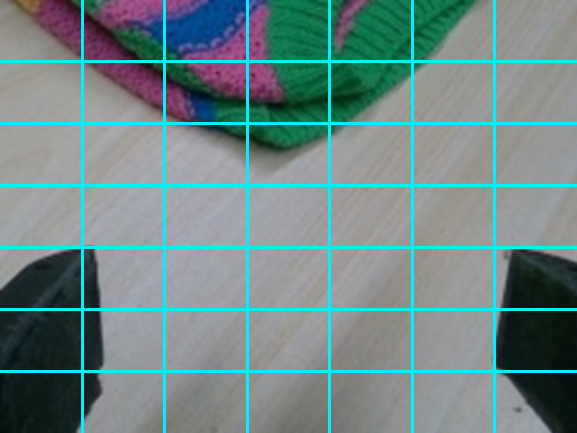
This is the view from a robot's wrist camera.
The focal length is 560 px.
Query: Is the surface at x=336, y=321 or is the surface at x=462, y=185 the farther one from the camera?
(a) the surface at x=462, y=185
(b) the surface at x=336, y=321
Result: (a)
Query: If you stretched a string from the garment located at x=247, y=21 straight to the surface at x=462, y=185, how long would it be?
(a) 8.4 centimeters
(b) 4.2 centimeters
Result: (a)
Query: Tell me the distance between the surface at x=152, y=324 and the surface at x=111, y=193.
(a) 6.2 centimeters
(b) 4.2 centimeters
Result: (b)
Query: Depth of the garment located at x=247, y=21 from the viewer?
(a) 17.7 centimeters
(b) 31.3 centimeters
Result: (a)
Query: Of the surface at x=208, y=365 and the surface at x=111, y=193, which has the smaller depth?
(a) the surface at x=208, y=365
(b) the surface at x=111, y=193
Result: (a)
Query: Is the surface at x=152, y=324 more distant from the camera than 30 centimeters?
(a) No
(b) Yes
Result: (a)
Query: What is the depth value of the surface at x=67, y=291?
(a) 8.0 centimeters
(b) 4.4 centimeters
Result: (a)
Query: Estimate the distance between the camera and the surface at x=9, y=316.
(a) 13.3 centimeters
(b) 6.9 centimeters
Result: (b)
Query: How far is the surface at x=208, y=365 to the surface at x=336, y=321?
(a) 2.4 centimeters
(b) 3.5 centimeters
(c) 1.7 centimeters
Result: (b)
